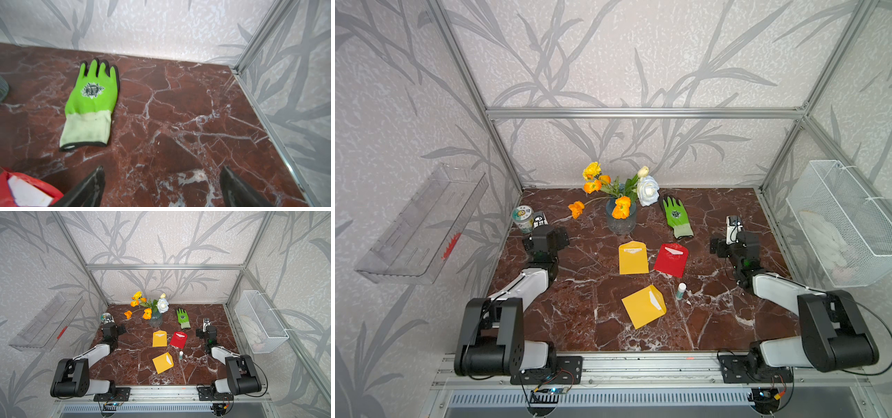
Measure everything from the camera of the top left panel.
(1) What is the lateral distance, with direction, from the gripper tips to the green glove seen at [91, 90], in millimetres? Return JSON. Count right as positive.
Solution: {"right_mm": -161}
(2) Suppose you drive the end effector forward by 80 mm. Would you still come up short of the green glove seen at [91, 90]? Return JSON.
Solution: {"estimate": true}
